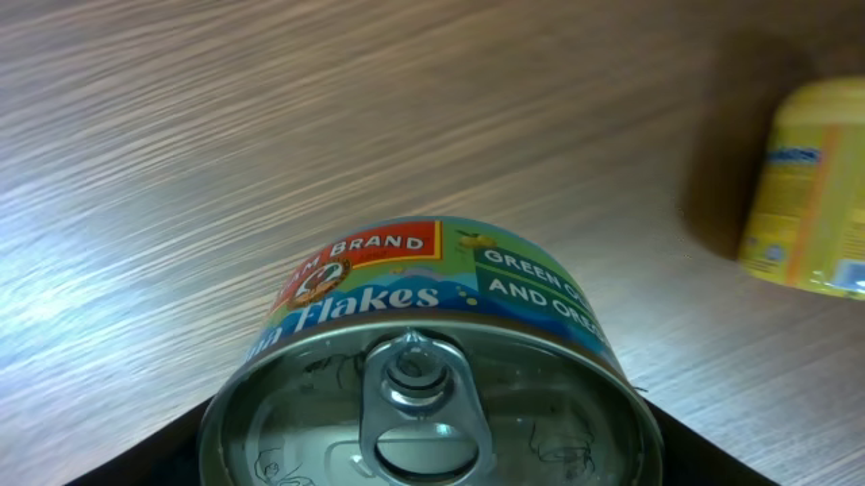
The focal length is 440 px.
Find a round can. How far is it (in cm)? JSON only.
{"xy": [803, 240], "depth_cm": 19.8}
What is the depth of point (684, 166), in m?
0.228
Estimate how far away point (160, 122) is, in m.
0.186
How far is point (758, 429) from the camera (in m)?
0.269
